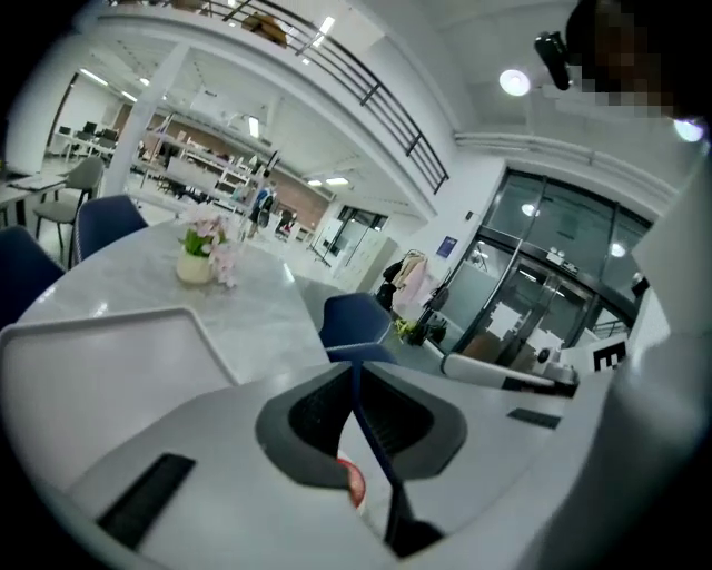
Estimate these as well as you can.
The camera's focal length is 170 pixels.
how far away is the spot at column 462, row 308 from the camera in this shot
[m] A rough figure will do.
Roughly 2.96 m.

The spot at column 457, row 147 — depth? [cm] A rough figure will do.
Looks like 328 cm.

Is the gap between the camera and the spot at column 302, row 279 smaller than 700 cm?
yes

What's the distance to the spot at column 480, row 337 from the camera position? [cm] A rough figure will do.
Close to 251 cm.

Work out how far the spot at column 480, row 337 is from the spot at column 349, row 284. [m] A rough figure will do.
Looks like 3.15 m.

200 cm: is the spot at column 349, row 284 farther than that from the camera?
yes

